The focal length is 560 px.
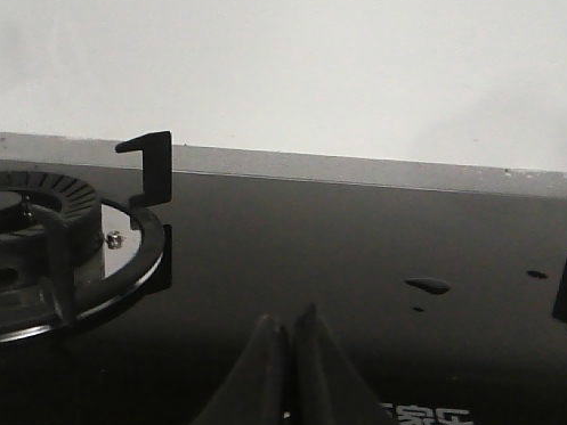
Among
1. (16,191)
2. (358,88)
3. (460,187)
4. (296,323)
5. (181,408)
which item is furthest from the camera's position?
(358,88)

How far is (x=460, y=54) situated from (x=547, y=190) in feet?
0.483

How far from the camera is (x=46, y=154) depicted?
1.677 ft

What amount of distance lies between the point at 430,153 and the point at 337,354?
48.6 cm

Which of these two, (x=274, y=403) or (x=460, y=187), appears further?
(x=460, y=187)

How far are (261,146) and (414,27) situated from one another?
0.596 ft

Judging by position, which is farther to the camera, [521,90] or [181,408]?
[521,90]

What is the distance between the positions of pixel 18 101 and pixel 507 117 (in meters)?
0.470

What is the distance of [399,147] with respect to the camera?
1.817 ft

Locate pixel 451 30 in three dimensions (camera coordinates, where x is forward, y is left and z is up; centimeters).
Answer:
(51.0, -15.3, 16.7)

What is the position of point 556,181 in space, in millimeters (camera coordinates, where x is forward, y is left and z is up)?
(530, -257, 29)

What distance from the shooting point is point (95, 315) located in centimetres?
28.0

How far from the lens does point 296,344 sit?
10.1cm

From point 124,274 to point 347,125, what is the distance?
307 mm

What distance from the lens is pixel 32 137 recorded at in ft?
1.825

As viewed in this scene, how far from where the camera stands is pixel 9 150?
1.688 ft

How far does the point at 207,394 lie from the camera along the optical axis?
0.239 meters

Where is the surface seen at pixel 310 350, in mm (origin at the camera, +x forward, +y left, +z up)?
(97, -5, -24)

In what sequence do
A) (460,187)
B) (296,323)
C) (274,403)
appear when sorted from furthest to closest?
(460,187)
(296,323)
(274,403)

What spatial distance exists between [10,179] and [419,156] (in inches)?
14.46

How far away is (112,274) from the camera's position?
303 mm

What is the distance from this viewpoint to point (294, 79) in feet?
1.742

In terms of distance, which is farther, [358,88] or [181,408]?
[358,88]
